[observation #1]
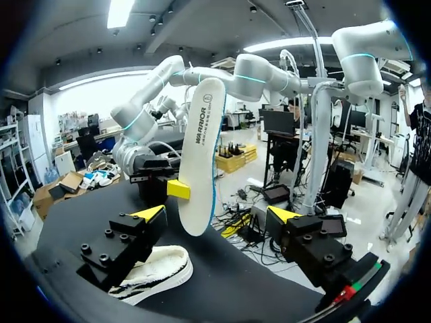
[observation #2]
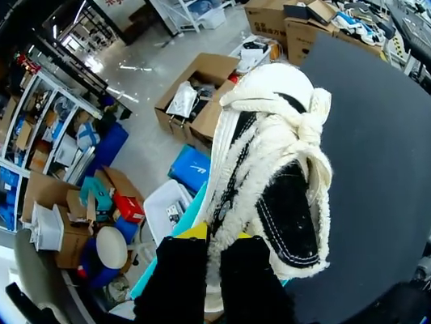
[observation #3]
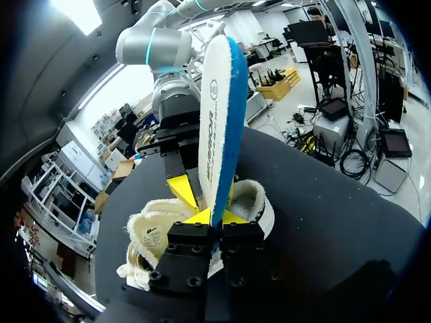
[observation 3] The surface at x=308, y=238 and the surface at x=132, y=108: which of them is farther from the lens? The surface at x=132, y=108
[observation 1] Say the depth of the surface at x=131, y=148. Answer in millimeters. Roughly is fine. 334 millimetres
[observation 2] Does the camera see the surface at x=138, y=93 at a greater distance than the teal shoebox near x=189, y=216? Yes
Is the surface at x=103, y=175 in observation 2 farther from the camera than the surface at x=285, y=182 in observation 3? Yes
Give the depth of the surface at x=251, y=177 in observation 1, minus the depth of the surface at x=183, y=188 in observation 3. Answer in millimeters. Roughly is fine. 2014 millimetres
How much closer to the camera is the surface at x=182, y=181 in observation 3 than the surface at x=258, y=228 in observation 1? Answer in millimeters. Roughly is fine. 876 millimetres
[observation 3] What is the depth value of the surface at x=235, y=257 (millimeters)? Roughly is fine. 61 millimetres
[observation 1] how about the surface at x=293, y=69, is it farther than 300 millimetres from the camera Yes
